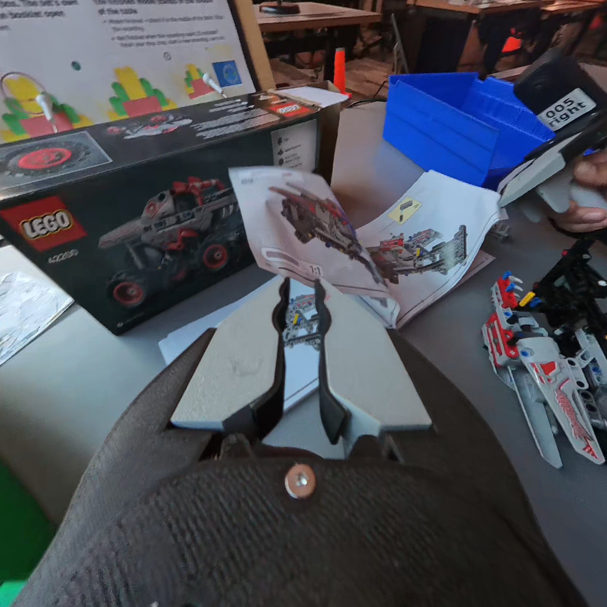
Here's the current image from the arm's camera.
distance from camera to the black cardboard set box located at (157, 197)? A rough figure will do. 19 cm.
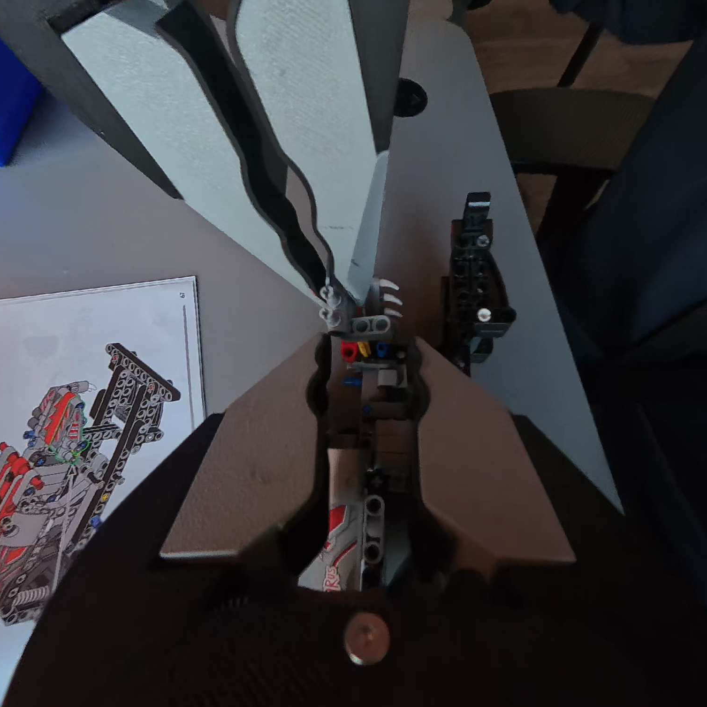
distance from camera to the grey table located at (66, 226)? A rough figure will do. 23 cm.
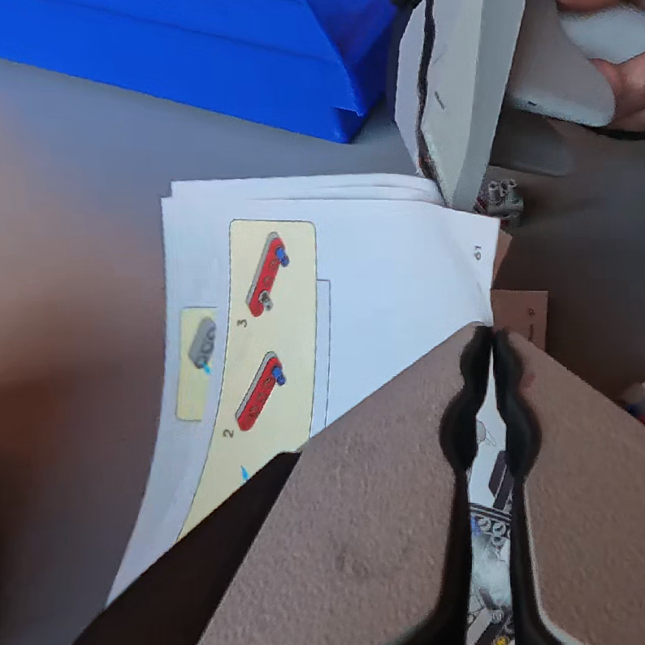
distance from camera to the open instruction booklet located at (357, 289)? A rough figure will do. 20 cm.
